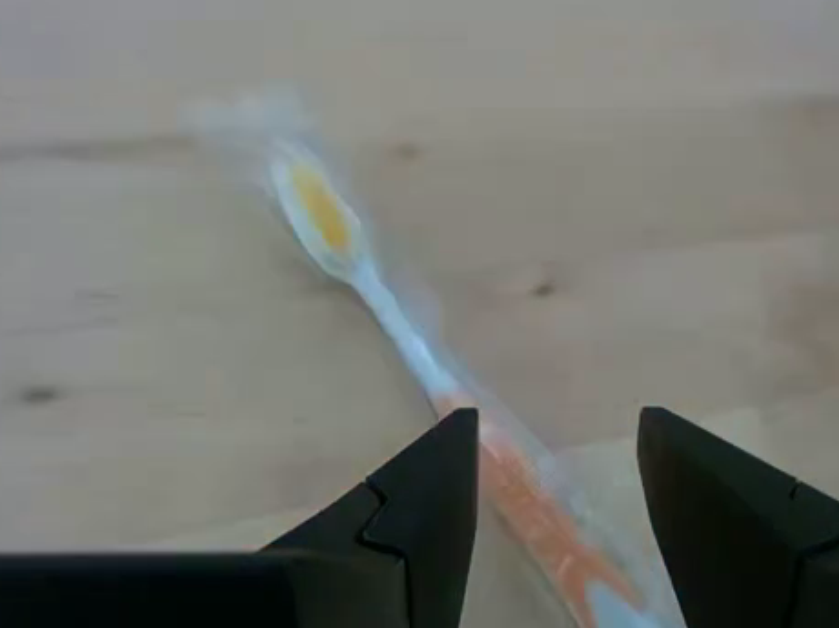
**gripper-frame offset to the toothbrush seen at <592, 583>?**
10 mm right, 43 mm down and 7 mm forward.

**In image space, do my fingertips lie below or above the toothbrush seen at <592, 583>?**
Above.

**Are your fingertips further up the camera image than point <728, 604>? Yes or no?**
Yes.

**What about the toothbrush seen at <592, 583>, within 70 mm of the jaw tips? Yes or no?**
Yes.

